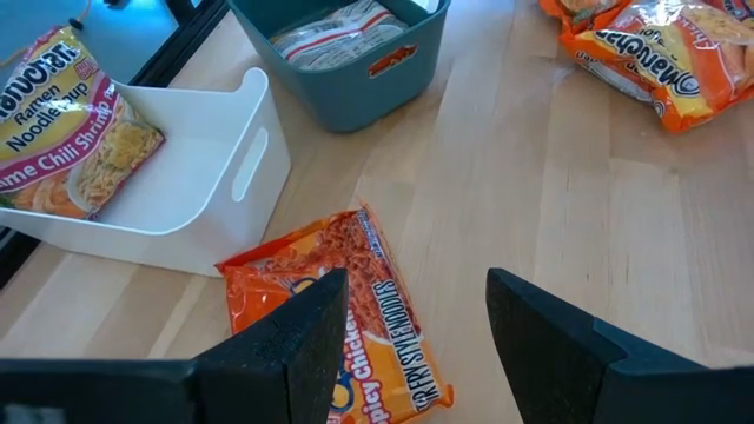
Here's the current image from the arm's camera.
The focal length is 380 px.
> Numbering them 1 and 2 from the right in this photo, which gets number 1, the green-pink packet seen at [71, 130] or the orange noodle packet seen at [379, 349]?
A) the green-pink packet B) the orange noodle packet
B
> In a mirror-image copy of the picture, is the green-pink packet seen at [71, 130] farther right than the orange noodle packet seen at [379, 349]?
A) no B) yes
B
